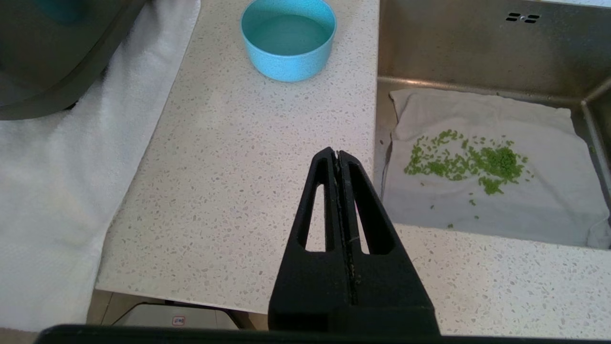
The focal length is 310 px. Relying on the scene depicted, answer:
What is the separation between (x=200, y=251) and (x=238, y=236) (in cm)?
3.8

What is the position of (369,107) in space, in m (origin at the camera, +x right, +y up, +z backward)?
(0.074, 0.079, -0.361)

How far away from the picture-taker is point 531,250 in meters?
0.30

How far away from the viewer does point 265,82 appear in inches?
14.95

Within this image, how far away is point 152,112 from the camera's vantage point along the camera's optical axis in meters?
0.36

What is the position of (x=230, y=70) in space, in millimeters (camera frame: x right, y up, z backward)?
(-96, 131, -388)

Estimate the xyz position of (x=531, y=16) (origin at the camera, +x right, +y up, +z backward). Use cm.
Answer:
(37.4, 26.2, -50.2)

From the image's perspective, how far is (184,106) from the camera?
36.3 cm

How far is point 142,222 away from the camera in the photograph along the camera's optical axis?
12.06 inches

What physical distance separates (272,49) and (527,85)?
55.1 cm

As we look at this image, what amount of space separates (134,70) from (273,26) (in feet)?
0.60

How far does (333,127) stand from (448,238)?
16.9 centimetres

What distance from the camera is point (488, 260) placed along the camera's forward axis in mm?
302

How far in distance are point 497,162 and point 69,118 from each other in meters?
0.67

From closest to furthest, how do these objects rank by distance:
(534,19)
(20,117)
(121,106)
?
(20,117), (121,106), (534,19)

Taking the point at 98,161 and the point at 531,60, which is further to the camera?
the point at 531,60

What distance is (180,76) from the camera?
381mm

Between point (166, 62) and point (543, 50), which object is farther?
point (543, 50)

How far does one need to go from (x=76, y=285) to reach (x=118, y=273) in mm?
39

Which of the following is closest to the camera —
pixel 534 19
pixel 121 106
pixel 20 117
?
pixel 20 117

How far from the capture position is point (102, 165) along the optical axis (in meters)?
0.32

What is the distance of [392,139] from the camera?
59.6 cm

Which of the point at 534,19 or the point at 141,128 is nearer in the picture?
the point at 141,128
